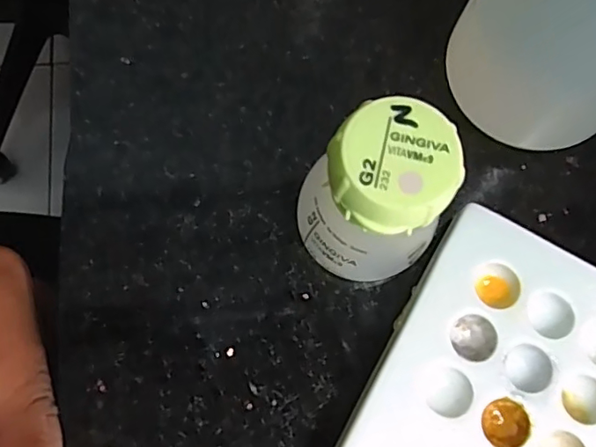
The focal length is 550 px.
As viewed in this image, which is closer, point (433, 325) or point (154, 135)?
point (433, 325)

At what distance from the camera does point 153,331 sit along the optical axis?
0.430 feet

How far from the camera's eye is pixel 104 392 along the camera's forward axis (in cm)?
12.7

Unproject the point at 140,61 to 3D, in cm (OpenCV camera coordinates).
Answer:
(-4.3, -4.4, 14.9)

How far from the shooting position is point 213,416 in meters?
0.127

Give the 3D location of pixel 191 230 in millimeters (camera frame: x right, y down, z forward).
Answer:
(-27, 2, 138)

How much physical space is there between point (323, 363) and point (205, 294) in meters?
0.033

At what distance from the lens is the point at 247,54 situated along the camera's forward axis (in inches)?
6.03

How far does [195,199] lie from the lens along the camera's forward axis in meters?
0.139

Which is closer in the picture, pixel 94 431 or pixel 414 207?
pixel 414 207

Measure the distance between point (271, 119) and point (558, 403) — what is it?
9.6cm

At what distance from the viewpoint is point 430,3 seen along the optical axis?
16.2cm

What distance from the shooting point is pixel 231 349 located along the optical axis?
13.1cm

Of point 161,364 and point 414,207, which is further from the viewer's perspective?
point 161,364

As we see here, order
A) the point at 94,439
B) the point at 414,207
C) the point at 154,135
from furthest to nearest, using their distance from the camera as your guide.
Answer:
the point at 154,135 → the point at 94,439 → the point at 414,207

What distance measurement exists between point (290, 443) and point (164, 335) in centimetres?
3.8

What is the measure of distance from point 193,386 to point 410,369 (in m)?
0.050

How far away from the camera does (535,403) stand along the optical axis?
121 millimetres

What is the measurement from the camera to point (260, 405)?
12.8 cm

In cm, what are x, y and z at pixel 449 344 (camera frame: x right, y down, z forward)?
(3.4, 2.7, 12.3)

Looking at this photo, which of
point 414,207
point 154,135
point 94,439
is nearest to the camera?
point 414,207

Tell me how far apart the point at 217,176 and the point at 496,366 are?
0.265ft
